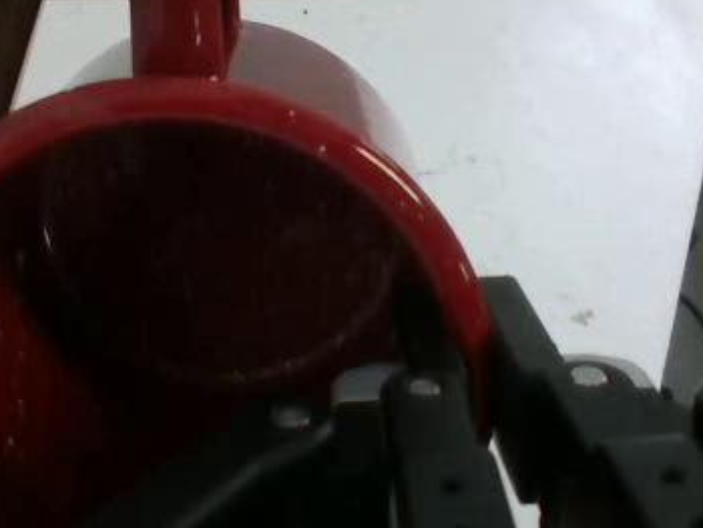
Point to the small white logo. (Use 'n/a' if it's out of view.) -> n/a
Locate a white table with one point. (Use 'n/a' if it's out of view.) -> (505, 67)
Give a pixel on the glossy red mug, and its distance along the optical axis in cm. (Use 'n/a' if it's out of view.) -> (163, 328), 24.5 centimetres
